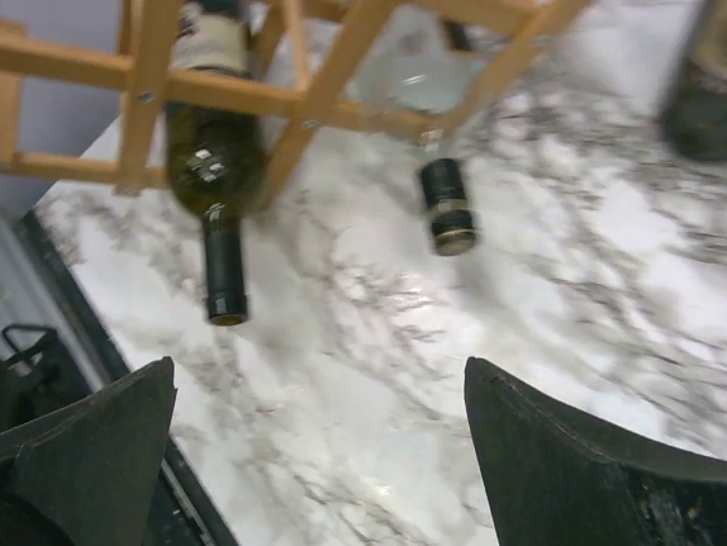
Operator: To have a horizontal scan of the image reach the dark green wine bottle at (701, 113) only after the black cap at (227, 303), should it begin at the left or right edge?
(1) left (2) right
Robot: (1)
Operator: If the column index for the dark green wine bottle at (701, 113) were accidentally copied from the black cap at (227, 303), would it be too small or too large, with columns numbered left to right?
(1) too small (2) too large
Robot: (1)
